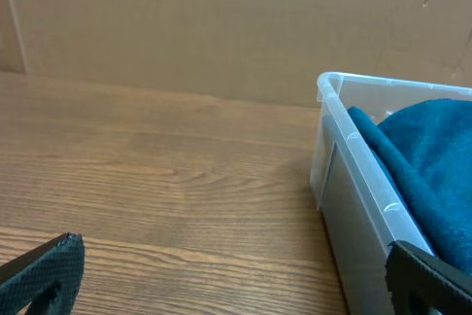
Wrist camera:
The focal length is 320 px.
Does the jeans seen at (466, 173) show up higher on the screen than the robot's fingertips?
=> yes
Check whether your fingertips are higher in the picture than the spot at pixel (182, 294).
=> yes
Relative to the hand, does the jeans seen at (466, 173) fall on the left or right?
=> right
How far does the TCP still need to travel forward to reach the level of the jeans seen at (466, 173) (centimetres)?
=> 15.0 centimeters
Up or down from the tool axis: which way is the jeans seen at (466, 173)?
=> down
